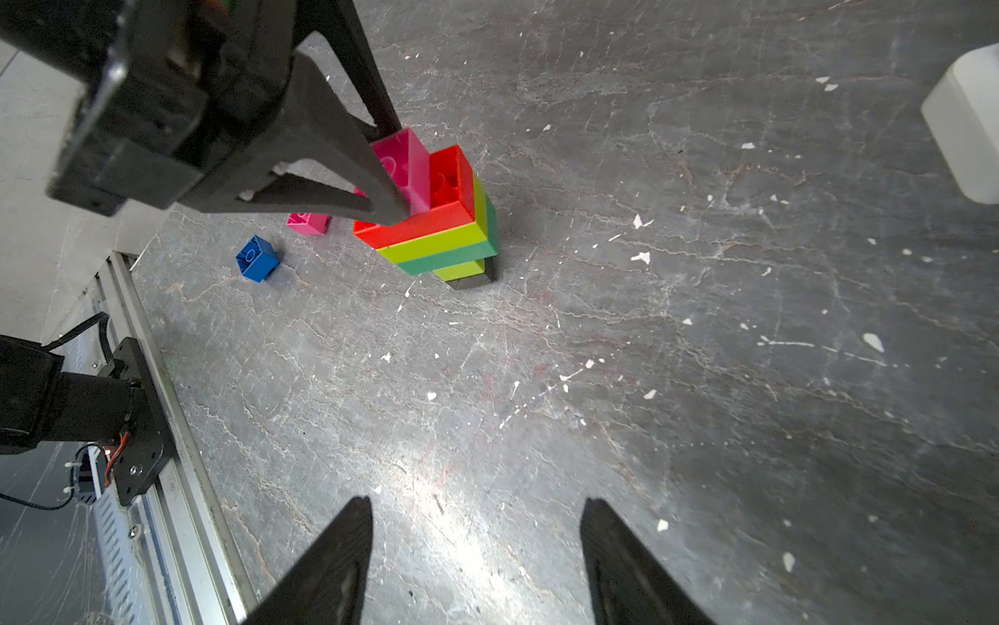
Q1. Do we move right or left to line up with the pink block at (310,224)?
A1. left

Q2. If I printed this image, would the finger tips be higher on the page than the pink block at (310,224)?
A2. no

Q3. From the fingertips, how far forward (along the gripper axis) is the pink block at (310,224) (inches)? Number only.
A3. 11.0

